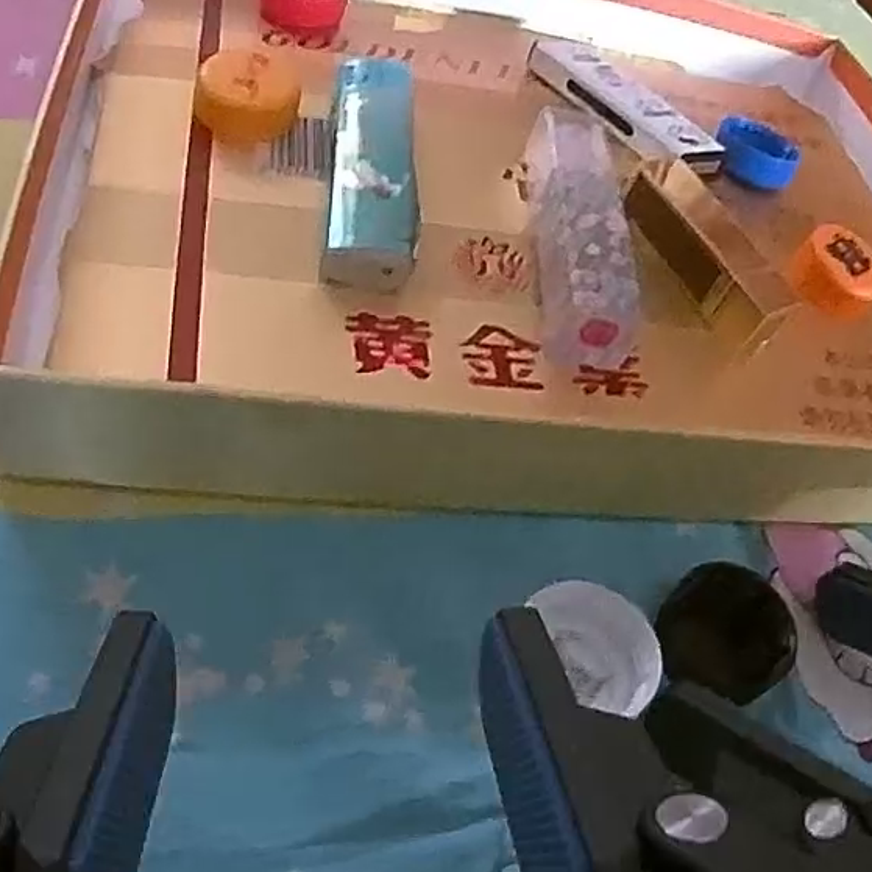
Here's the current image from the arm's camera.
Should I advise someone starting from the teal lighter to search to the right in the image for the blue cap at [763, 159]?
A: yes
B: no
A
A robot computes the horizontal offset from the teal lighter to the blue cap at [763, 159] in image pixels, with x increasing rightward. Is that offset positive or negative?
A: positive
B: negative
A
